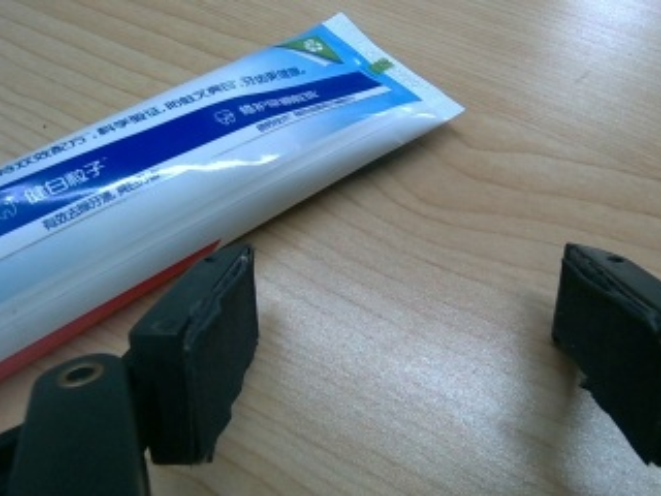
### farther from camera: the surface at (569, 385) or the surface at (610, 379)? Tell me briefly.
The surface at (569, 385) is further.

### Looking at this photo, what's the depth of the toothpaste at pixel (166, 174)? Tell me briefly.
Approximately 100 millimetres.

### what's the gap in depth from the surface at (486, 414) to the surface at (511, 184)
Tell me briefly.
29 millimetres farther.

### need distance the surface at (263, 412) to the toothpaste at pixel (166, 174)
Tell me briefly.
Looks like 56 millimetres.

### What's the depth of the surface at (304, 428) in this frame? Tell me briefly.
Somewhere near 97 millimetres.

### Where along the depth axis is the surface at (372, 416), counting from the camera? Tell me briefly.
About 97 millimetres from the camera.

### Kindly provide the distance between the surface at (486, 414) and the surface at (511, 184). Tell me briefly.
approx 64 millimetres

